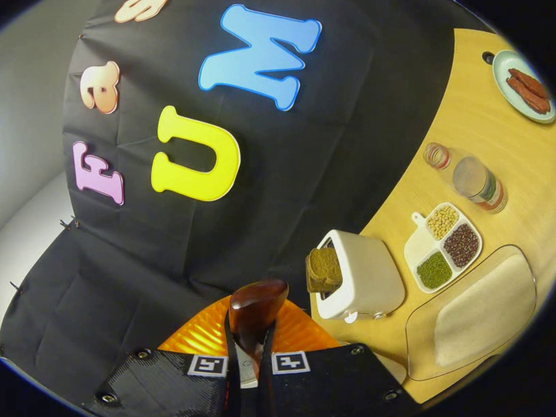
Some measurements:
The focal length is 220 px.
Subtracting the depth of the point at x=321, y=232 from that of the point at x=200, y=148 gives -139 mm.
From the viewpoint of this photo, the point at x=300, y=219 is 763 mm away.
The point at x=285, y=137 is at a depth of 625 mm.
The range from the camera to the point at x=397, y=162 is 630 mm.
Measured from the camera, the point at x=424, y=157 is 483 mm away.
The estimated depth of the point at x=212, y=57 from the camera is 477 mm.
